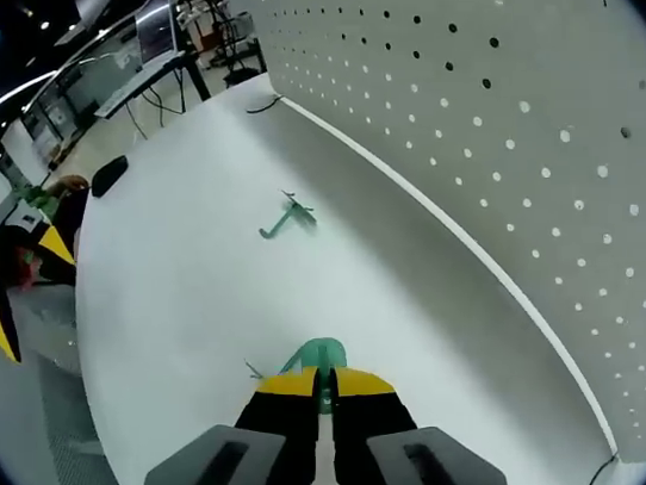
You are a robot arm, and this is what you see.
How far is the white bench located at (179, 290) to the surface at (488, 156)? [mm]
around 265 mm
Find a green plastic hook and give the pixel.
(322, 356)
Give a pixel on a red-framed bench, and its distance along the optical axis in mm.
not in this picture
